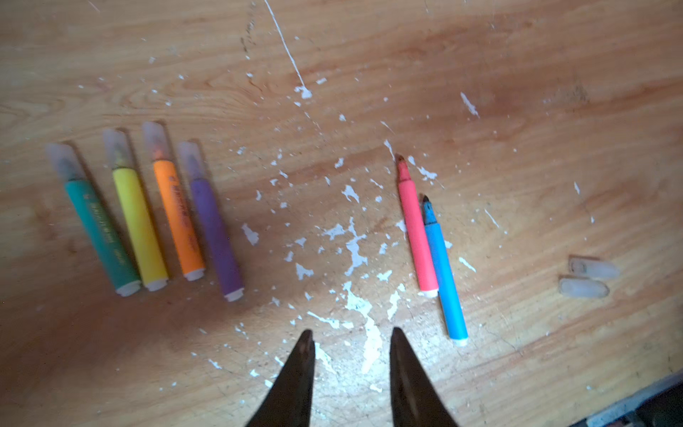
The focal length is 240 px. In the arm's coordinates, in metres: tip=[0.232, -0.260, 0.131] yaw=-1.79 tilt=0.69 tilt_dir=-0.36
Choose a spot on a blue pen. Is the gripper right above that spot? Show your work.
Blue pen: at (456, 326)
Going straight down, the gripper lands at: (329, 298)
Gap right in the image ≈ 0.106 m
Gap up in the image ≈ -0.022 m
Image right, in the arm's axes = (cos(yaw), sin(yaw)) = (cos(-1.79), sin(-1.79)) = (-0.217, -0.976)
Image up, in the arm's axes = (-sin(yaw), cos(yaw)) = (0.976, -0.217)
Move = gap right × image right + gap up × image up = 0.106 × (-0.217, -0.976) + (-0.022) × (0.976, -0.217) = (-0.044, -0.099) m
Target = tip + move = (0.232, -0.260) + (-0.044, -0.099) = (0.188, -0.359) m
Distance to move = √((-0.044)² + (-0.099)²) = 0.108 m
Lined up (within 0.02 m)? 0.108 ≥ 0.02, so no
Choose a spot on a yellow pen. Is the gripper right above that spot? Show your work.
Yellow pen: at (126, 181)
Going straight down, the gripper lands at: (329, 298)
Gap right in the image ≈ -0.170 m
Gap up in the image ≈ 0.091 m
Image right, in the arm's axes = (cos(yaw), sin(yaw)) = (cos(-1.79), sin(-1.79)) = (-0.217, -0.976)
Image up, in the arm's axes = (-sin(yaw), cos(yaw)) = (0.976, -0.217)
Move = gap right × image right + gap up × image up = -0.170 × (-0.217, -0.976) + 0.091 × (0.976, -0.217) = (0.126, 0.146) m
Target = tip + move = (0.232, -0.260) + (0.126, 0.146) = (0.358, -0.114) m
Distance to move = √(0.126² + 0.146²) = 0.193 m
Lined up (within 0.02 m)? 0.193 ≥ 0.02, so no
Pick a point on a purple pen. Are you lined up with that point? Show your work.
Purple pen: at (202, 193)
Going straight down, the gripper lands at: (329, 298)
Gap right in the image ≈ -0.110 m
Gap up in the image ≈ 0.083 m
Image right, in the arm's axes = (cos(yaw), sin(yaw)) = (cos(-1.79), sin(-1.79)) = (-0.217, -0.976)
Image up, in the arm's axes = (-sin(yaw), cos(yaw)) = (0.976, -0.217)
Move = gap right × image right + gap up × image up = -0.110 × (-0.217, -0.976) + 0.083 × (0.976, -0.217) = (0.105, 0.089) m
Target = tip + move = (0.232, -0.260) + (0.105, 0.089) = (0.337, -0.171) m
Distance to move = √(0.105² + 0.089²) = 0.138 m
Lined up (within 0.02 m)? 0.138 ≥ 0.02, so no
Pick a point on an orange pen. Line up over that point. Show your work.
Orange pen: at (188, 251)
Going straight down, the gripper lands at: (329, 298)
Gap right in the image ≈ -0.116 m
Gap up in the image ≈ 0.038 m
Image right, in the arm's axes = (cos(yaw), sin(yaw)) = (cos(-1.79), sin(-1.79)) = (-0.217, -0.976)
Image up, in the arm's axes = (-sin(yaw), cos(yaw)) = (0.976, -0.217)
Move = gap right × image right + gap up × image up = -0.116 × (-0.217, -0.976) + 0.038 × (0.976, -0.217) = (0.062, 0.105) m
Target = tip + move = (0.232, -0.260) + (0.062, 0.105) = (0.294, -0.155) m
Distance to move = √(0.062² + 0.105²) = 0.122 m
Lined up before the move (within 0.02 m)? 0.122 ≥ 0.02, so no
